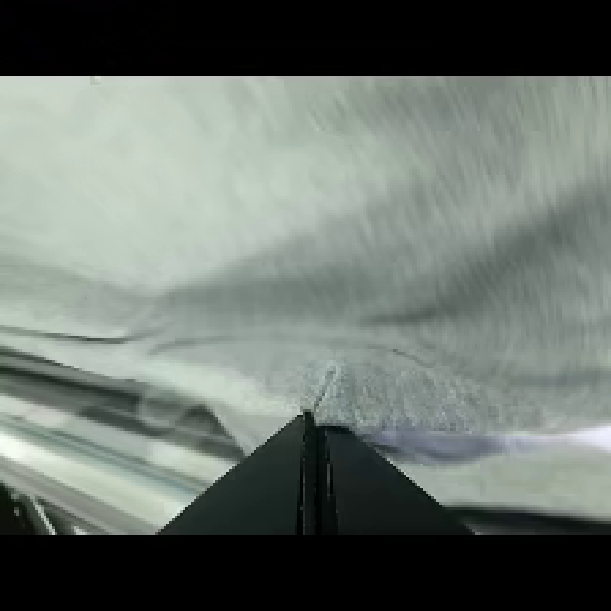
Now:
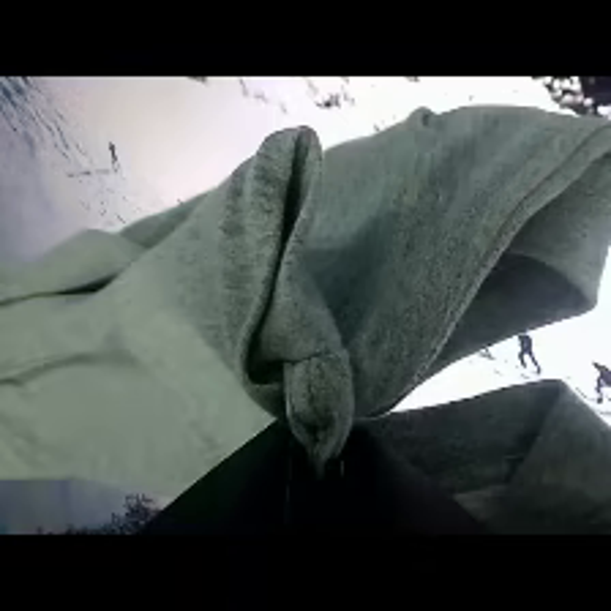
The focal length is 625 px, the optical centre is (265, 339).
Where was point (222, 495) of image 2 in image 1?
on the gripper
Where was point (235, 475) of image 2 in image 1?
on the gripper
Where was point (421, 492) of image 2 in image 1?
on the gripper
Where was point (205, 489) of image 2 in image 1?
on the gripper
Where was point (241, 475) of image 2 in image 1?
on the gripper
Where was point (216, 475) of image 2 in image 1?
on the gripper
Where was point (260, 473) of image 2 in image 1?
on the gripper
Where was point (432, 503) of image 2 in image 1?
on the gripper
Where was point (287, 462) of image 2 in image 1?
on the gripper
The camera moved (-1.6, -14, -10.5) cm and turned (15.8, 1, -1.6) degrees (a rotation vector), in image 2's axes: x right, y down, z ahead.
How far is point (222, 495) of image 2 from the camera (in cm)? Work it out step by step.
In image 1: it moves with the camera, so can't triangulate
Estimated depth ≈ 11.3 cm
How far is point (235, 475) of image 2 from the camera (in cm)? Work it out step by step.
In image 1: it moves with the camera, so can't triangulate
Estimated depth ≈ 12.2 cm
